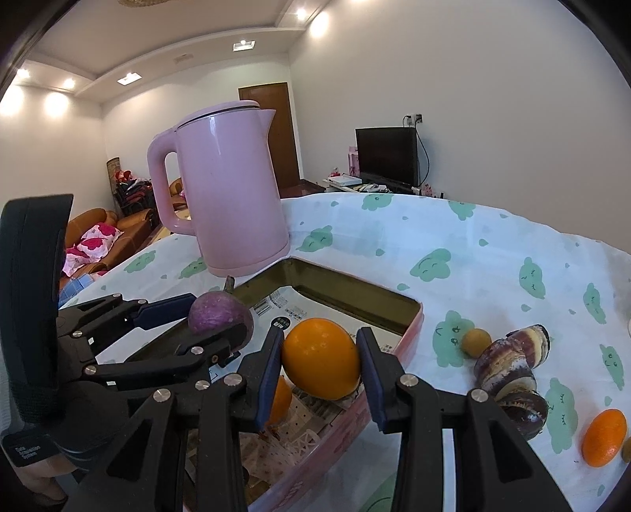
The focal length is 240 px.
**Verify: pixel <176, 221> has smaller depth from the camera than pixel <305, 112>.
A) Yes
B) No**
A

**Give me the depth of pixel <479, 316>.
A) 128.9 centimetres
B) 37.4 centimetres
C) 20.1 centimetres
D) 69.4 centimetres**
C

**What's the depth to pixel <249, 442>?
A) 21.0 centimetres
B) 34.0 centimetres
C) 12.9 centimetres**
C

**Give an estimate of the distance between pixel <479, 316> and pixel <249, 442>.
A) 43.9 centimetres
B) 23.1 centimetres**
B

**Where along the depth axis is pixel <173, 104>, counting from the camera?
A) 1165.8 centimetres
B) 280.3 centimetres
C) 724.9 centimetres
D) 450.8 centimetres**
B

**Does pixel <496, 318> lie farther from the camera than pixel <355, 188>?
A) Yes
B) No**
B

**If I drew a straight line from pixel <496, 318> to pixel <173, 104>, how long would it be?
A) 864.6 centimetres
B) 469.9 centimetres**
B

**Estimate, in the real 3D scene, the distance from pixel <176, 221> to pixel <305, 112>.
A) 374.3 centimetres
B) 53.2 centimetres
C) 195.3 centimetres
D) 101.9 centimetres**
A

